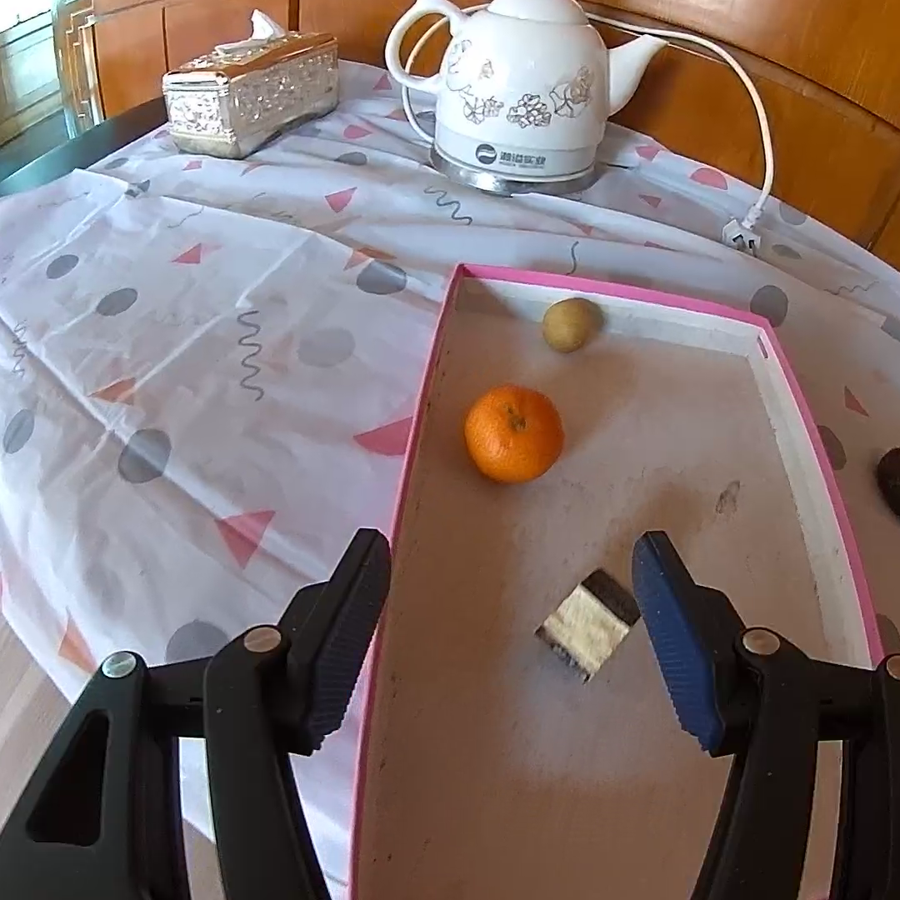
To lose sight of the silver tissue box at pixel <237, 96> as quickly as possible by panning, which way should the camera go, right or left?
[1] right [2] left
1
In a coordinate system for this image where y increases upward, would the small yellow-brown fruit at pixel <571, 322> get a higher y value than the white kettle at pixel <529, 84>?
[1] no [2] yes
1
